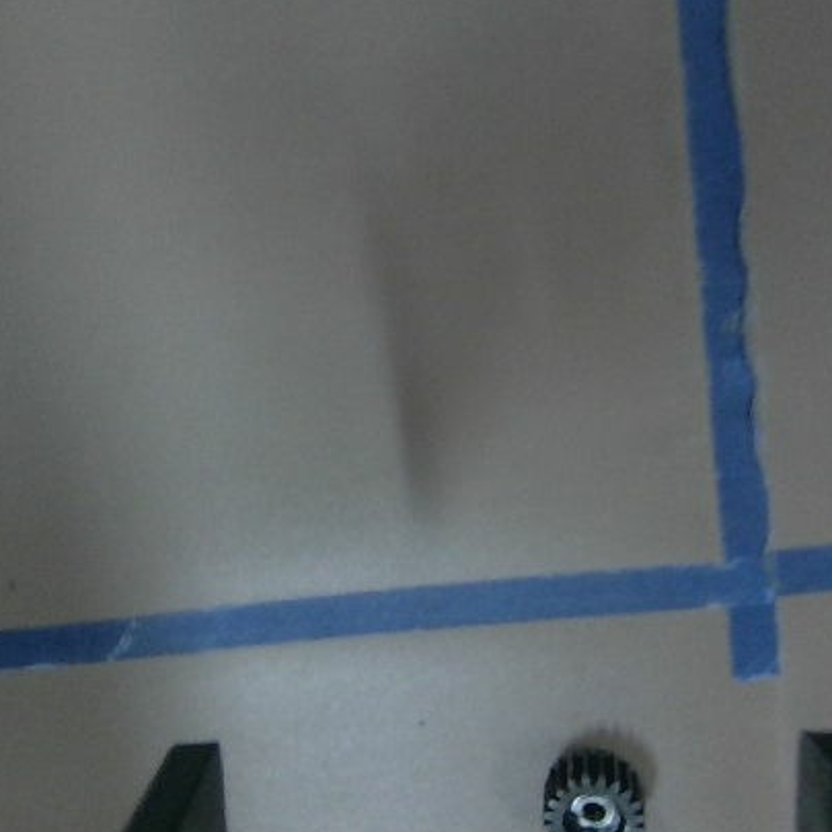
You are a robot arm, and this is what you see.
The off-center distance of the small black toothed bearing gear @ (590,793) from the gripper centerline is 22 millimetres to the right.
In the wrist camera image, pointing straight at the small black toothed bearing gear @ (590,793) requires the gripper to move down.
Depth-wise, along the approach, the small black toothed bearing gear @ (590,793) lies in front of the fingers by 44 millimetres.
